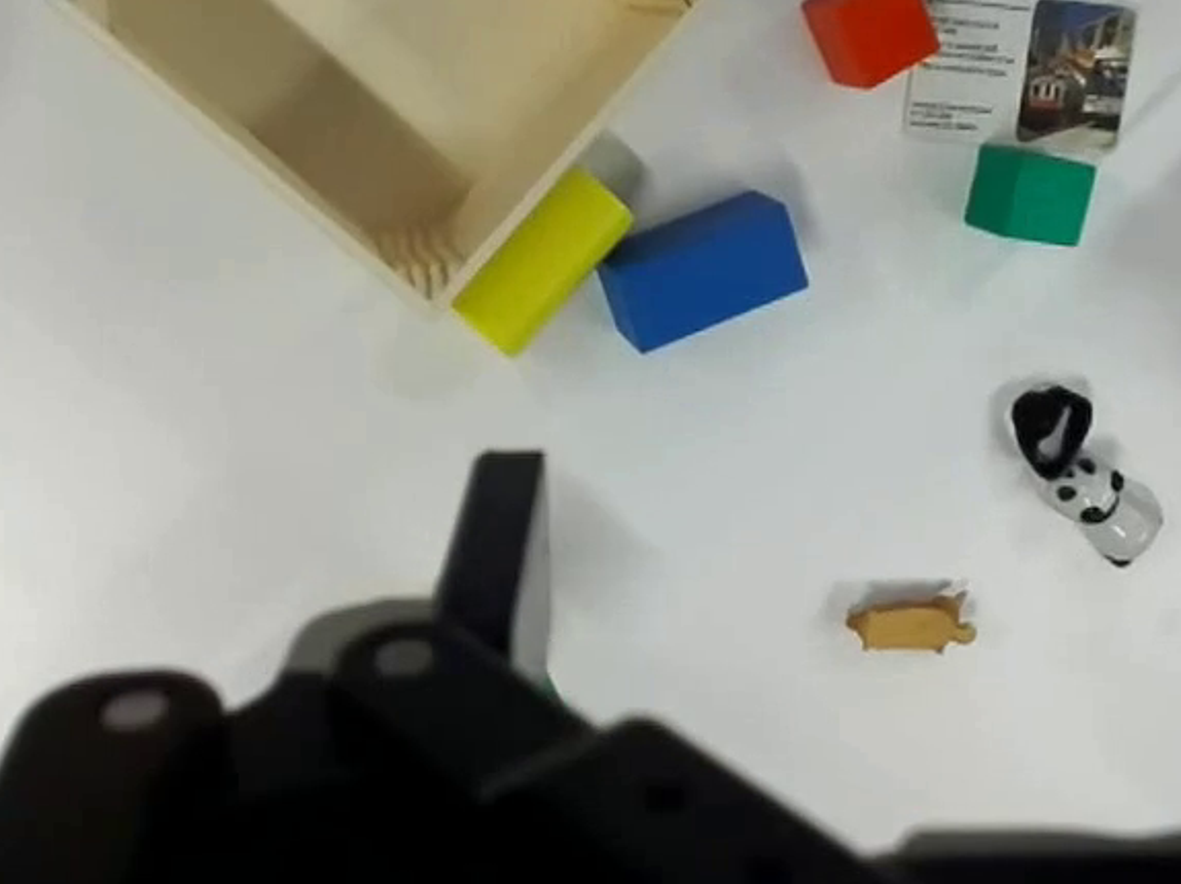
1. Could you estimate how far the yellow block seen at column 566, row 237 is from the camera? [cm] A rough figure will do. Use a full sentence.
Looking through the camera, the yellow block seen at column 566, row 237 is about 46 cm away.
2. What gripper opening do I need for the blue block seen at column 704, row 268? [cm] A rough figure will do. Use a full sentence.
Side to side, the width of the blue block seen at column 704, row 268 is about 4 cm.
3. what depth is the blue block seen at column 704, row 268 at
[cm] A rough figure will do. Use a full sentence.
Measured from the camera, the blue block seen at column 704, row 268 is 48 cm away.
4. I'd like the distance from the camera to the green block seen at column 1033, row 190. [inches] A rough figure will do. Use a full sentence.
Measured from the camera, the green block seen at column 1033, row 190 is 20 in away.
